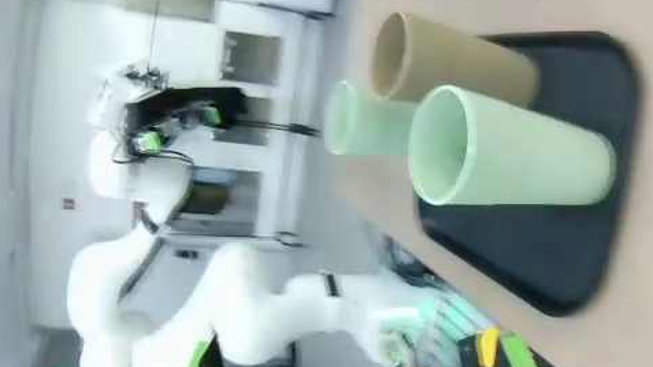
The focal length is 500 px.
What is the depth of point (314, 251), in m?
4.105
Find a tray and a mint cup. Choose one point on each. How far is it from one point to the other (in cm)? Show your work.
Tray: pixel (545, 252), depth ≈ 45.9 cm
Mint cup: pixel (478, 149), depth ≈ 32.0 cm
Difference in the image plane ≈ 13.2 cm
Depth difference = 45.9 - 32.0 = 13.9 cm
Distance = √(difference in the image plane² + depth difference²) = √(13.2² + 13.9²) = 19.2 cm
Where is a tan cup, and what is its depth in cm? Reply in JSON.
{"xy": [420, 55], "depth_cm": 41.6}
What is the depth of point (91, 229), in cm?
387.8
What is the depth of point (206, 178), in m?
4.206
